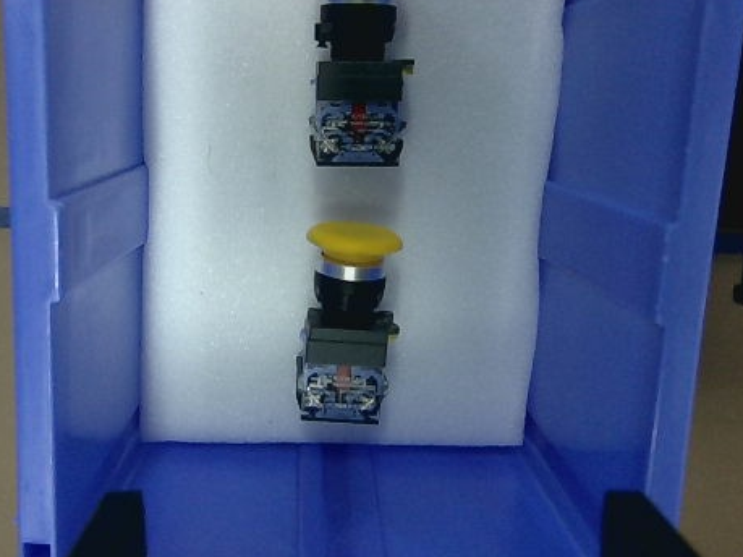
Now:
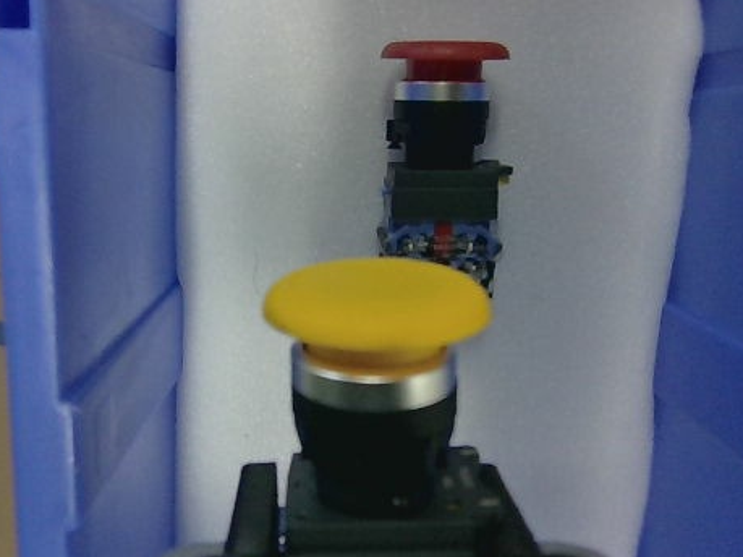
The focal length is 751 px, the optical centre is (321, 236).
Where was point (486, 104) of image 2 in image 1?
[394, 8]
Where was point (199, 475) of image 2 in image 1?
[164, 327]
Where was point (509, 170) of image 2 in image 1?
[411, 62]
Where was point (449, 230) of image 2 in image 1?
[363, 110]
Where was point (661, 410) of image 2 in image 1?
[542, 270]
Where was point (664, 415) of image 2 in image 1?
[543, 273]
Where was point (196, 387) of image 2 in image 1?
[161, 253]
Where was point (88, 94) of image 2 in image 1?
out of view
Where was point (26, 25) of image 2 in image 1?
out of view
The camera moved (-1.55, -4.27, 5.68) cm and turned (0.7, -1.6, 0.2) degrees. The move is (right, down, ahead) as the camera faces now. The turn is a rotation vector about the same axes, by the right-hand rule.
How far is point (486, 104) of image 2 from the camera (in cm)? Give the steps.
Match in image 1: (394, 8)
Lens distortion: small
Without the rotation = (394, 8) rotated by (-0.7, 1.6, -0.2) degrees = (414, 17)
Shift in y = 17 − 104 = -87 px
Pixels from centre = 17 − 236 = -219 px
Depth = (focal length × move down − pixels from centre × move ahead) ÷ shift = (751 × (-4.27) − (-219) × 5.68) ÷ (-87) = (-3206.77 − (-1243.92)) ÷ (-87) = -1962.85 ÷ (-87) = 22.6 cm
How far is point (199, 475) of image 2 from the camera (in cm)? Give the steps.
Match in image 1: (164, 327)
Lens distortion: small
Without the rotation = (164, 327) rotated by (-0.7, 1.6, -0.2) degrees = (186, 336)
Shift in y = 336 − 475 = -139 px
Pixels from centre = 336 − 236 = 100 px
Depth = (focal length × move down − pixels from centre × move ahead) ÷ shift = (751 × (-4.27) − 100 × 5.68) ÷ (-139) = (-3206.77 − 568) ÷ (-139) = -3774.77 ÷ (-139) = 27.2 cm
